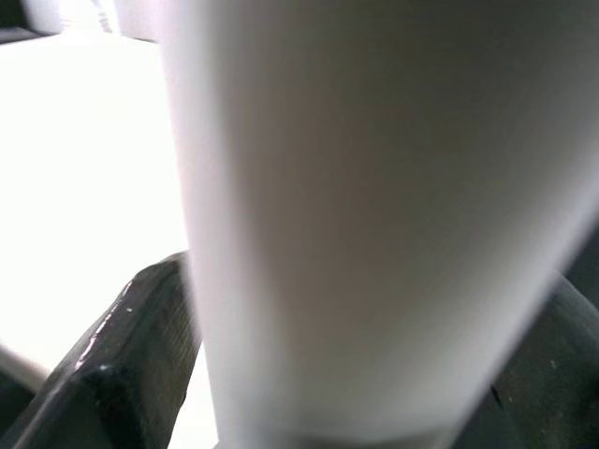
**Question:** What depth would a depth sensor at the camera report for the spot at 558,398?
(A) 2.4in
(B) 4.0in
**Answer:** A

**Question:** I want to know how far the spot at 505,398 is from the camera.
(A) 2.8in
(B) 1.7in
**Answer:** A

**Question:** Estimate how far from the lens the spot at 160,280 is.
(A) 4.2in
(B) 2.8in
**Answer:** B

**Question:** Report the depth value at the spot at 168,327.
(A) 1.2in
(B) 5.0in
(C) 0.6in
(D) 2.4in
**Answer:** D

